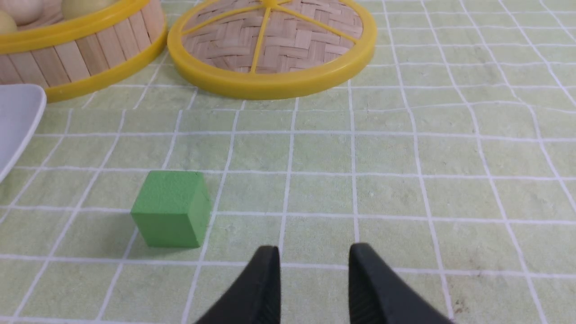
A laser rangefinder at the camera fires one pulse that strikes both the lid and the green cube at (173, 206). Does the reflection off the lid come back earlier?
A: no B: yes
A
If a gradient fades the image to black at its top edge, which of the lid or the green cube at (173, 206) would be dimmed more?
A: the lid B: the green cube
A
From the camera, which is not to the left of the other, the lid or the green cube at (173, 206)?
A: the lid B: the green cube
A
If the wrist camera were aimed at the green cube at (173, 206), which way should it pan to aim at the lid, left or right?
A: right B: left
A
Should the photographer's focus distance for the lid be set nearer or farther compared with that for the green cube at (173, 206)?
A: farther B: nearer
A
